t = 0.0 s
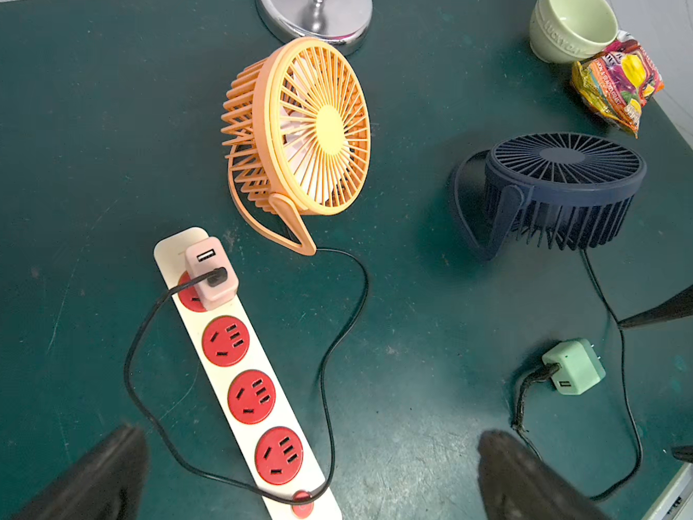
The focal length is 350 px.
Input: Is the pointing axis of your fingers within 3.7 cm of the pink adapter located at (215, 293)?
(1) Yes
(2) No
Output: (2) No
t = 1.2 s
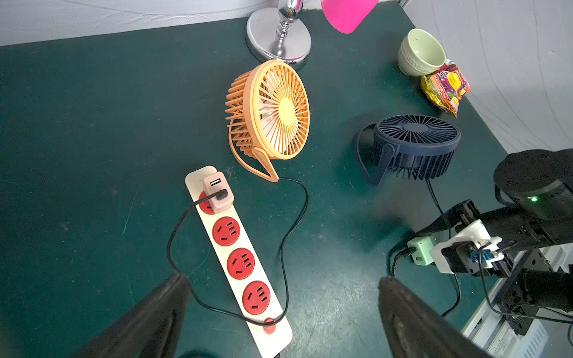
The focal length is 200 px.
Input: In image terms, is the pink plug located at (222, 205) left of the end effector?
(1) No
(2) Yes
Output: (2) Yes
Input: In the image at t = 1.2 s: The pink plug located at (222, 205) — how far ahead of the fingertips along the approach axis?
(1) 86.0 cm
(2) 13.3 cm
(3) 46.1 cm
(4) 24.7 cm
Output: (2) 13.3 cm
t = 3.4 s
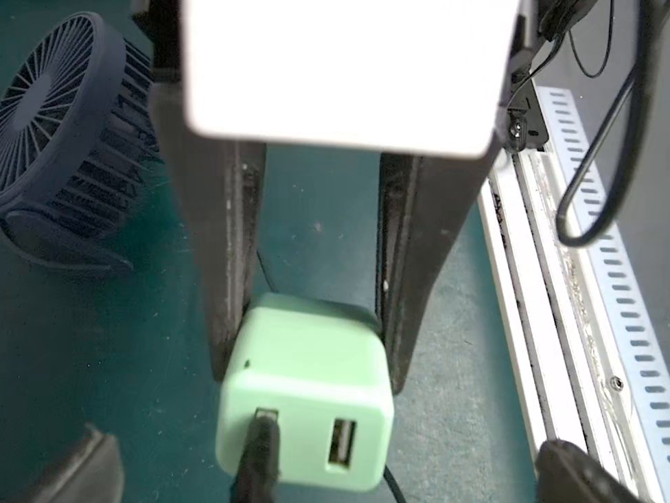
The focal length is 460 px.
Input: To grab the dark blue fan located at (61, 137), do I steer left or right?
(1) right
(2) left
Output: (2) left
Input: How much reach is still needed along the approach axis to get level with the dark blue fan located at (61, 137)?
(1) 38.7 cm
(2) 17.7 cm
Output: (2) 17.7 cm
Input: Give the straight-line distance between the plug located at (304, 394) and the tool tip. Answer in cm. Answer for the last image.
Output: 1.5 cm
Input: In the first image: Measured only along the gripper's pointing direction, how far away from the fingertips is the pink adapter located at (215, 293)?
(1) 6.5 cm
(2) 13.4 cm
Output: (2) 13.4 cm
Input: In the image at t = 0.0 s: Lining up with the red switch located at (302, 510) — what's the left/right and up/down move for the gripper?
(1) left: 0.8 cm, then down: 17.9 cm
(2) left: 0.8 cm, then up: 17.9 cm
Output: (1) left: 0.8 cm, then down: 17.9 cm
